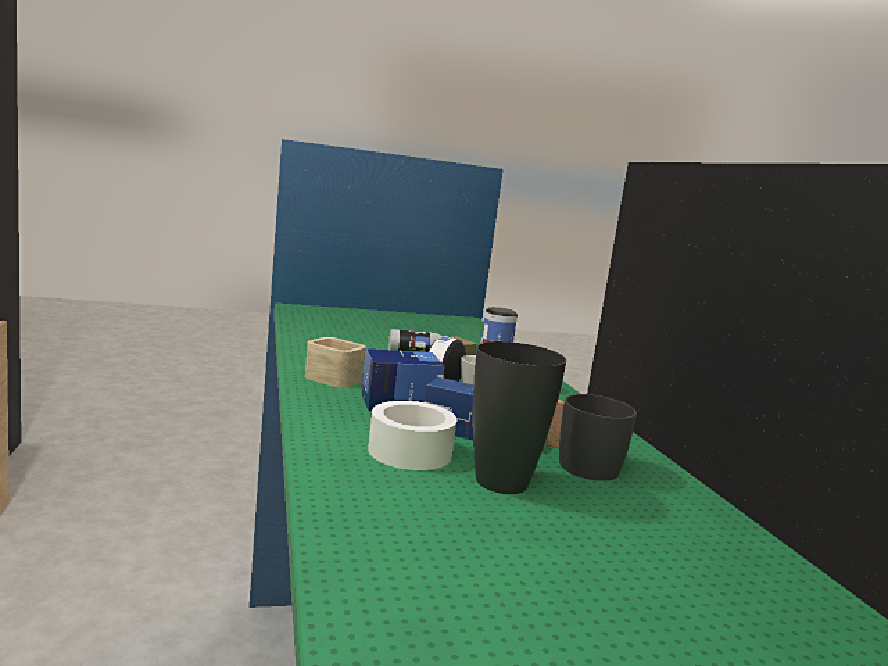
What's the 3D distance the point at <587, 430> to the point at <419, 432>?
Roughly 19.9 centimeters
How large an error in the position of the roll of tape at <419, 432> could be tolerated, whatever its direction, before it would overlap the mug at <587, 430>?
Roughly 13.1 centimeters
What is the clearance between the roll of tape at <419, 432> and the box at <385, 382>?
Roughly 9.0 centimeters
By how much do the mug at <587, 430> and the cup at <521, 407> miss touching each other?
Roughly 4.8 centimeters
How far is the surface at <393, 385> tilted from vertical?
Roughly 0 degrees
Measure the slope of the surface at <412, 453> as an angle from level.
Roughly 90 degrees
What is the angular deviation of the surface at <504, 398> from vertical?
Roughly 4 degrees
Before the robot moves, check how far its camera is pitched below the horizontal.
Roughly 12 degrees
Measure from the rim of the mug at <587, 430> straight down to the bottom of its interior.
Roughly 7.6 centimeters
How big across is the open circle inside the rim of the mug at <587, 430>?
Roughly 8.2 centimeters
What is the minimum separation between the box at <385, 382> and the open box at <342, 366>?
Roughly 3.8 centimeters
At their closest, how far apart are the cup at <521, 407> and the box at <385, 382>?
Roughly 17.9 centimeters
